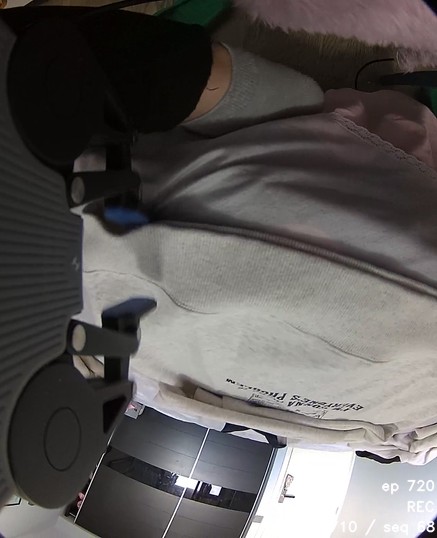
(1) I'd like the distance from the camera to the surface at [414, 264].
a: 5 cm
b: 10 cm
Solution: b
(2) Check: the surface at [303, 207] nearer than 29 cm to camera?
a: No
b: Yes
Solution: b
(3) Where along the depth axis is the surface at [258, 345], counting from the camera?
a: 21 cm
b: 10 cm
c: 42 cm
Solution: a
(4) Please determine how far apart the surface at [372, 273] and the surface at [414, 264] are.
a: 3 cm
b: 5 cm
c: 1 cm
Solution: a
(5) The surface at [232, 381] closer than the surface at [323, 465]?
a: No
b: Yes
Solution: b
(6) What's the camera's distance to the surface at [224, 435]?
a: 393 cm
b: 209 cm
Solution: b
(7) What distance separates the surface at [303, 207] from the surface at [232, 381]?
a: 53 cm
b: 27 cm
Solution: b
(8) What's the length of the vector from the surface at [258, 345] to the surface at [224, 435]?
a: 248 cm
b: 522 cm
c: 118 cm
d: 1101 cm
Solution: a
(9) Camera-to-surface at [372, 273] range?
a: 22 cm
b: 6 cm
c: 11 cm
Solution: c
